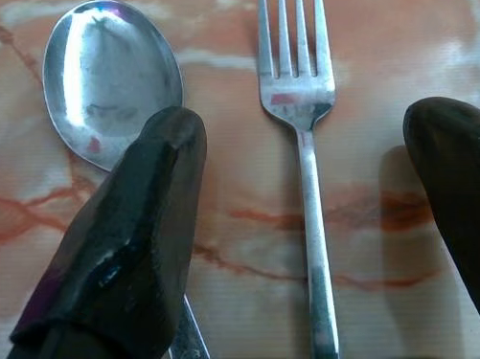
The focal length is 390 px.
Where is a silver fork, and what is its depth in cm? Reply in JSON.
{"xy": [299, 100], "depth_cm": 11.6}
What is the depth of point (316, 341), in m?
0.083
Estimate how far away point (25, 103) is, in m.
0.126
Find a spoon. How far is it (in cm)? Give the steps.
Location: (112, 74)
Edges: (54, 124), (156, 28)
Apparent size = √((156 - 54)² + (124 - 28)²) = 140 px
Actual size ≈ 4.5 cm
Distance from the camera = focal length × actual size / apparent size = 390 × 4.5 / 140 = 12.5 cm
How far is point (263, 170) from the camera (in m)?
0.107
